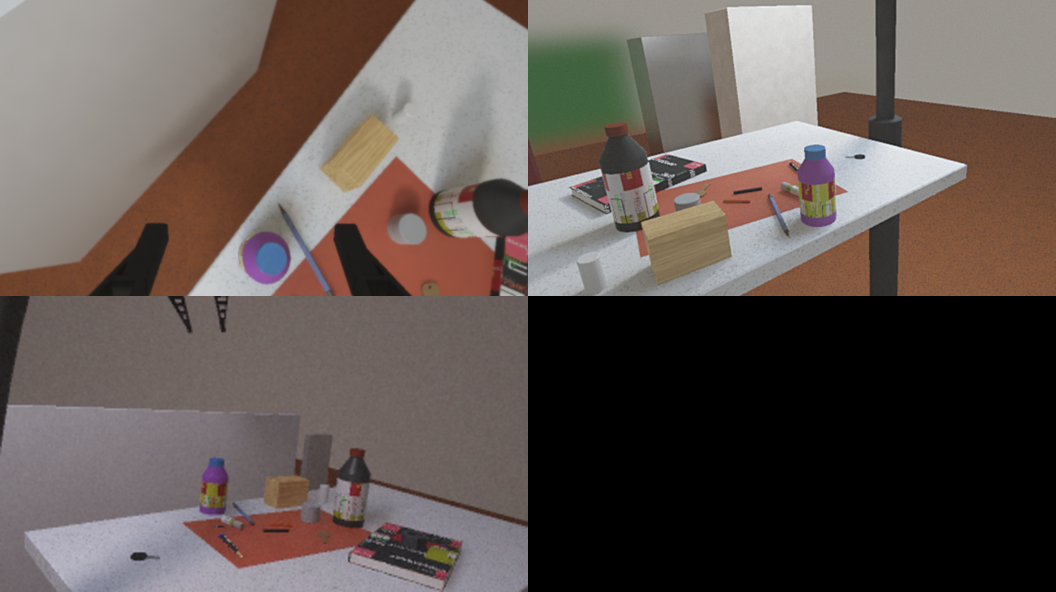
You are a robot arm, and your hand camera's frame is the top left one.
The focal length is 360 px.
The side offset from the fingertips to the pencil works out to 7.0 cm to the right.
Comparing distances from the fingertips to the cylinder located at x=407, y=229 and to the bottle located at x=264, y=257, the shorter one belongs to the bottle.
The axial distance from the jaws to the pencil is 27.0 cm.
